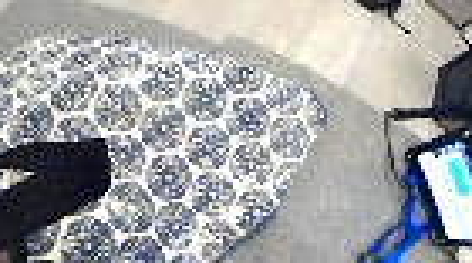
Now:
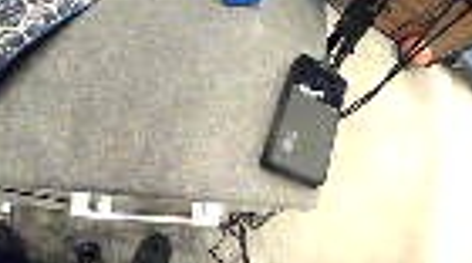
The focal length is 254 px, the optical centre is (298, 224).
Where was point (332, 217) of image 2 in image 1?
out of view
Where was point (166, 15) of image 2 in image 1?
out of view
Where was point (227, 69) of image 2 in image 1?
out of view
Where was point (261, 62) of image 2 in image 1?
out of view
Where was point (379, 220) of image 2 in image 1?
out of view
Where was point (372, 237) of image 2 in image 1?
out of view
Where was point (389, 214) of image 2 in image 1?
out of view
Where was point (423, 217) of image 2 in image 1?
out of view
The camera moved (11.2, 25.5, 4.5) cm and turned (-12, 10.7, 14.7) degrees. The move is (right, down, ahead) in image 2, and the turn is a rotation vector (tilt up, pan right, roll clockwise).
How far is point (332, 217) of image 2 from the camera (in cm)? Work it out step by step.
Match in image 1: out of view, so can't triangulate
Depth by eye ~ 101.1 cm
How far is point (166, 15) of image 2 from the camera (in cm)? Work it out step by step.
Match in image 1: out of view, so can't triangulate
Depth by eye ~ 20.4 cm
